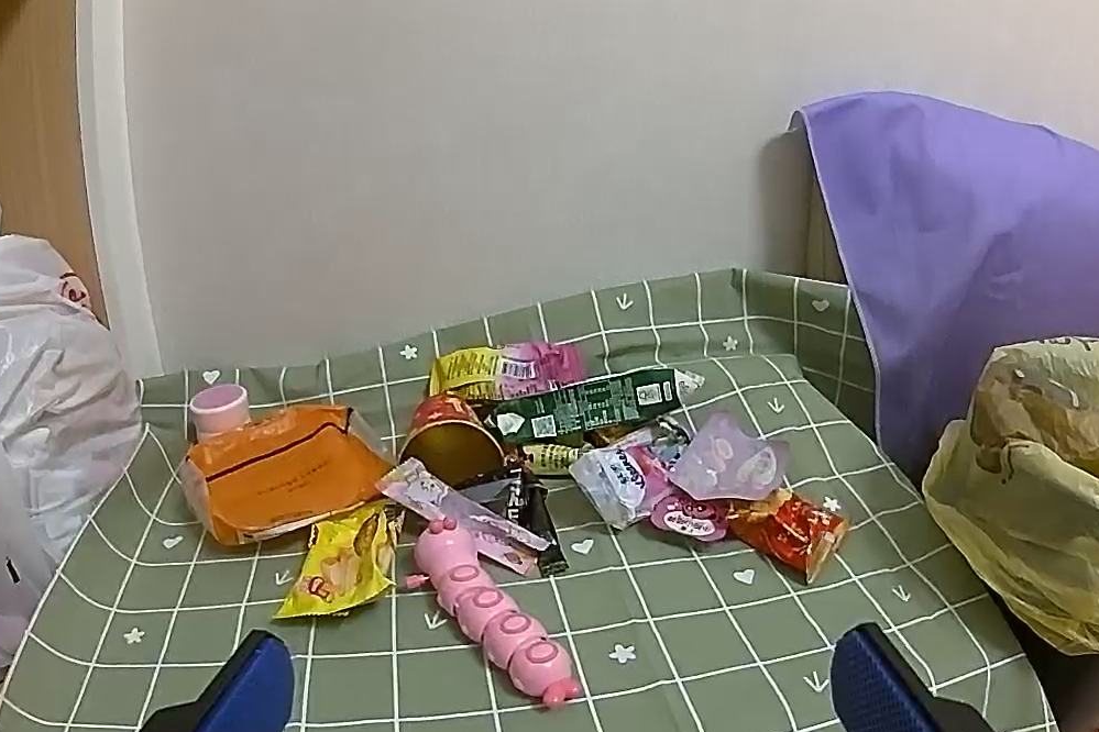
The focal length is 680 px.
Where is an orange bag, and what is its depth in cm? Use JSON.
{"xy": [263, 479], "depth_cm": 44.3}
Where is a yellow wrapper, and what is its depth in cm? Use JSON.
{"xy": [348, 568], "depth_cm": 39.0}
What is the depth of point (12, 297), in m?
0.33
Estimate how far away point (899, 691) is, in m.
0.09
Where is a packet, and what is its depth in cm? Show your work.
Location: (727, 464)
Endpoints: (689, 444), (773, 490)
Size in the image = √((773 - 689)² + (490 - 444)²) = 96 px
True size ≈ 6.7 cm
Distance from the camera = focal length × true size / size in the image = 680 × 6.7 / 96 = 47.5 cm
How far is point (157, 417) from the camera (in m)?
0.50
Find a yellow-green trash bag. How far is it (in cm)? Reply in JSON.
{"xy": [1088, 479], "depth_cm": 28.5}
